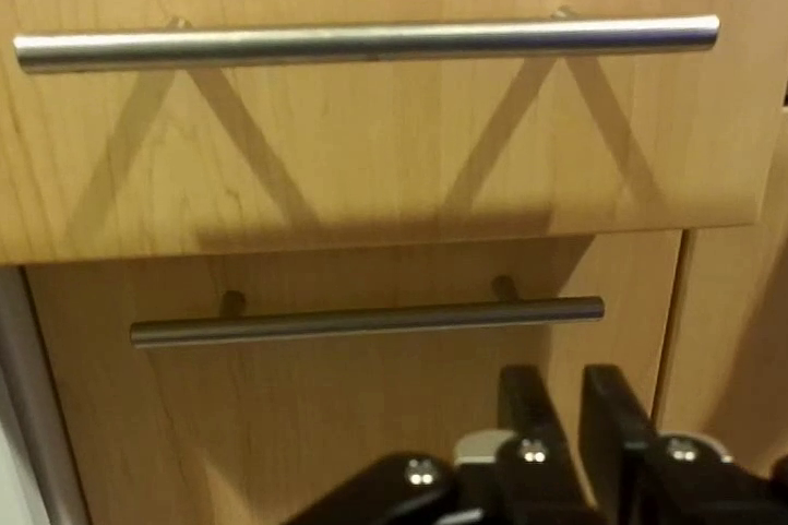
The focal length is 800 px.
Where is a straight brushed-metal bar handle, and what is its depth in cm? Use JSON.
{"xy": [366, 44], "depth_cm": 23.6}
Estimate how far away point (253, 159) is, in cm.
27.7
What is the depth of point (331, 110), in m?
0.273
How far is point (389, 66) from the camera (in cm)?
26.8
